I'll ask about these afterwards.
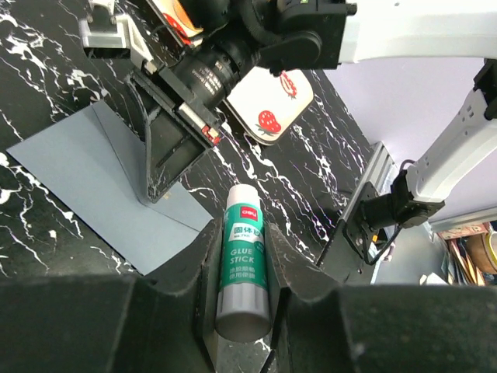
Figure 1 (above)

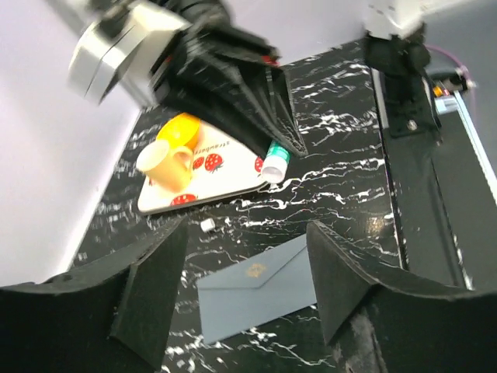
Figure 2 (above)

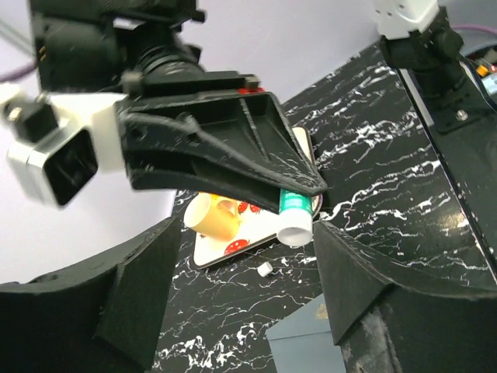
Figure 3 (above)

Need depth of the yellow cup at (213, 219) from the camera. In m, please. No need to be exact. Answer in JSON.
{"value_m": 0.62}
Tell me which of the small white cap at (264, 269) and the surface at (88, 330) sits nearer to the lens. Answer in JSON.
{"value": "surface at (88, 330)"}
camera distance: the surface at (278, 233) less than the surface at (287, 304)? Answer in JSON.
{"value": true}
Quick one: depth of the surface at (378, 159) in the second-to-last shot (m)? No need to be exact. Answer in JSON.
{"value_m": 0.52}
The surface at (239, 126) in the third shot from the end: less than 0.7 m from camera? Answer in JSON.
{"value": true}
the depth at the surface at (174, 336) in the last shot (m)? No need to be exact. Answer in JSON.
{"value_m": 0.64}
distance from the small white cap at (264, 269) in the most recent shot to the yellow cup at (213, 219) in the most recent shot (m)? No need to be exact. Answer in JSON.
{"value_m": 0.15}
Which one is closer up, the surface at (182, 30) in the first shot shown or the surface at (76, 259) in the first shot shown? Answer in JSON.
{"value": "surface at (76, 259) in the first shot shown"}
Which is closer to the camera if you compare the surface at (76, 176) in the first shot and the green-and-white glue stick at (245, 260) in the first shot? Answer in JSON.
{"value": "green-and-white glue stick at (245, 260) in the first shot"}
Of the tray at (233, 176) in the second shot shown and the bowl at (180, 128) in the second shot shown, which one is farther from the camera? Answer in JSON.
{"value": "bowl"}
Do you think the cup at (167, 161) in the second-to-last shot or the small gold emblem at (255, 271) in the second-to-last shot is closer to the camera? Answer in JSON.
{"value": "small gold emblem"}
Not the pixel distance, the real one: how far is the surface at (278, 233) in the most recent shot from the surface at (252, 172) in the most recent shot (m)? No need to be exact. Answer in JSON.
{"value_m": 0.04}
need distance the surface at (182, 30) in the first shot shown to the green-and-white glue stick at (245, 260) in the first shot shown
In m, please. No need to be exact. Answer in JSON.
{"value_m": 0.44}
